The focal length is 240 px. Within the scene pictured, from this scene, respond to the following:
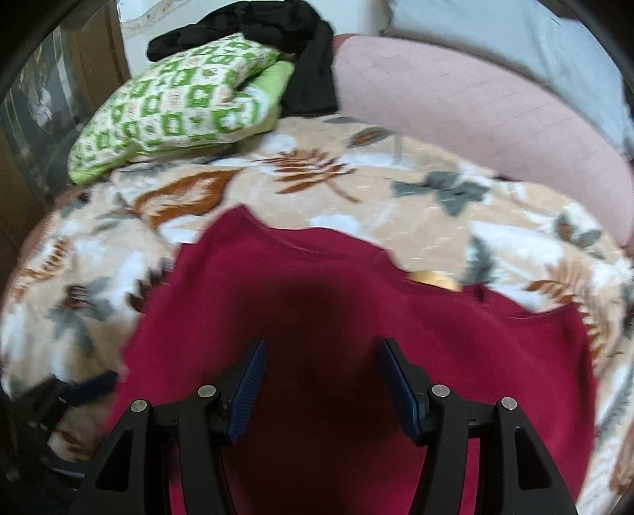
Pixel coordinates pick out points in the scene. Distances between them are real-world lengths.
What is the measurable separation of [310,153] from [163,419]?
34.6cm

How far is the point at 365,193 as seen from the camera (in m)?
0.225

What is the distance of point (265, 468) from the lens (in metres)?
0.089

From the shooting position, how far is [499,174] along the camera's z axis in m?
0.250

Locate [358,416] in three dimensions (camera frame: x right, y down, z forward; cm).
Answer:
(1.9, 6.5, 10.2)

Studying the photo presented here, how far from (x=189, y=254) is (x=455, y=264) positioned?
218 mm

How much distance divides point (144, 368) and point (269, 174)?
22.8cm

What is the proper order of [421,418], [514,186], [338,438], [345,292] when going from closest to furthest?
[421,418] → [338,438] → [345,292] → [514,186]

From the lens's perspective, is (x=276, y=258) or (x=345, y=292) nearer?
(x=345, y=292)

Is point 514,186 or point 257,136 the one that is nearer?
point 514,186

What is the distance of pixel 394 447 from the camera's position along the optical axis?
3.60 inches

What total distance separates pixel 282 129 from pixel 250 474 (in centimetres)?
40.9

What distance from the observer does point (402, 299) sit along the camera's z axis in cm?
13.7

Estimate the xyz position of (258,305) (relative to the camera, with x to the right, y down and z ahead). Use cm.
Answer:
(-3.4, 1.5, 13.6)

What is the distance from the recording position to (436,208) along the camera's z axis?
211 millimetres

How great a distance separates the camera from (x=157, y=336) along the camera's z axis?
0.399 ft

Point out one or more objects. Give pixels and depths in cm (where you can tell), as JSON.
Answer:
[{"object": "pink quilted cushion", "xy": [455, 111], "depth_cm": 23.7}, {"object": "grey pillow", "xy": [495, 35]}, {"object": "garment", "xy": [356, 317], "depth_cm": 12.4}, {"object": "yellowish tag", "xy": [434, 279]}, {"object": "green-and-white patterned pillow", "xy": [178, 103], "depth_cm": 22.5}]

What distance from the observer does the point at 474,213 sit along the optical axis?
0.203m
